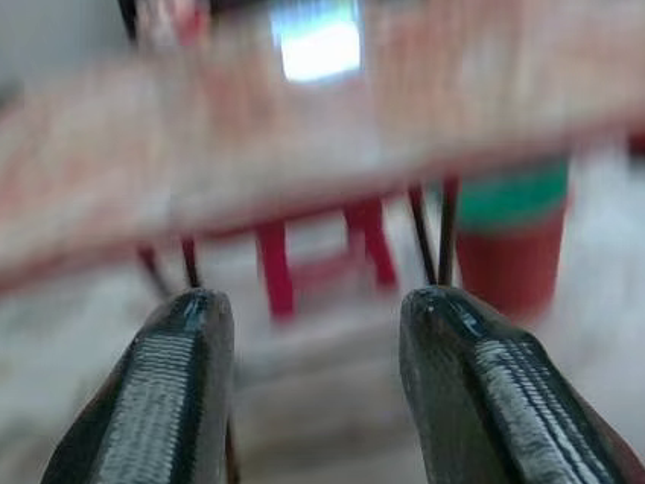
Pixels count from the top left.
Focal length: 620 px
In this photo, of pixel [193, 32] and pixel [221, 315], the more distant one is pixel [193, 32].
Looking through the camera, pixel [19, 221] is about 439 mm away.
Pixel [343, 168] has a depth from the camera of 399 mm.
